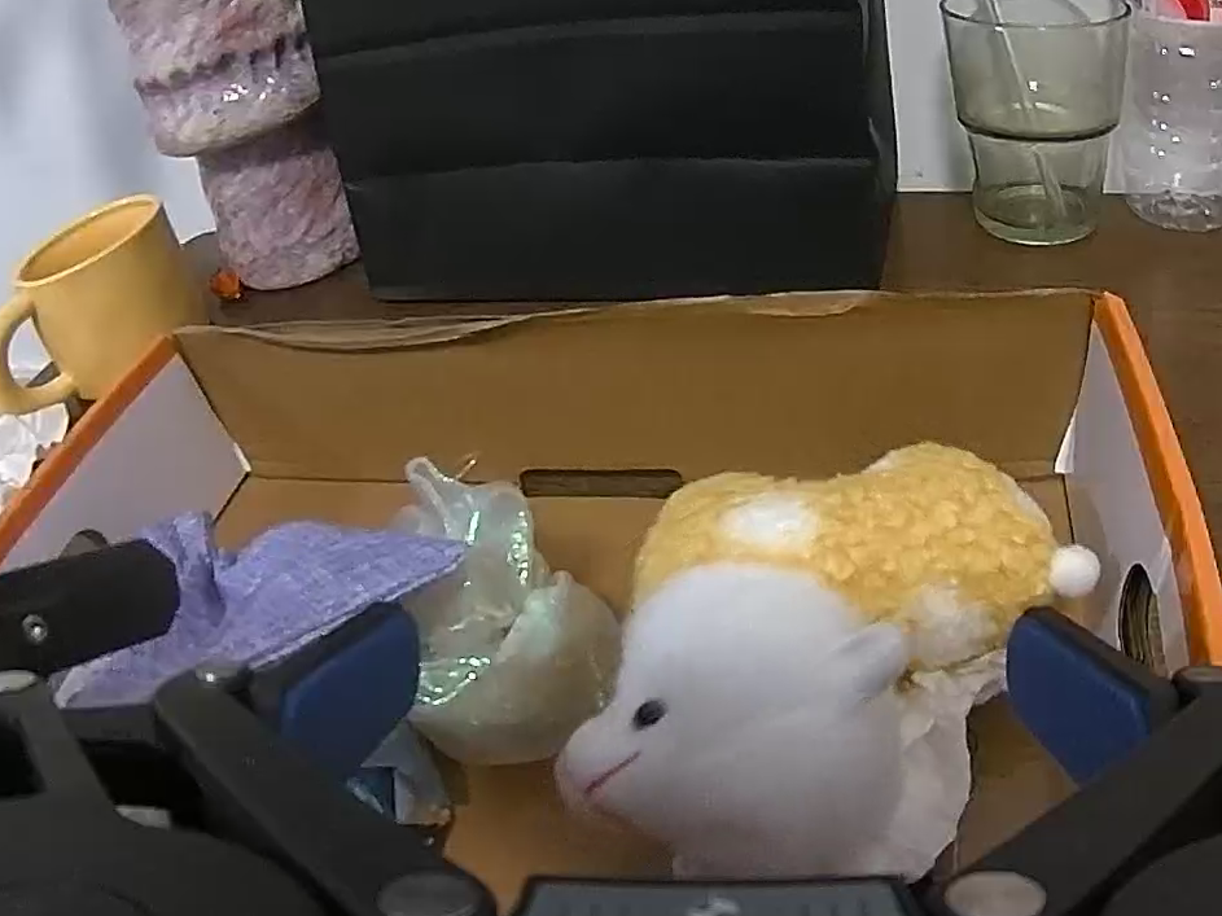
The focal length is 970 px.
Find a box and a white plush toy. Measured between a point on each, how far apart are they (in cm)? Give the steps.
Box: at (587, 410), depth ≈ 31.2 cm
White plush toy: at (811, 643), depth ≈ 16.9 cm
Difference across the image ≈ 7.0 cm
Depth difference = 31.2 − 16.9 = 14.3 cm
Straight-line distance = √(difference across the image² + depth difference²) = √(7.0² + 14.3²) = 15.9 cm
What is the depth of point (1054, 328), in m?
0.267
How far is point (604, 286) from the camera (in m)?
0.440
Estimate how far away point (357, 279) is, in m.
0.503
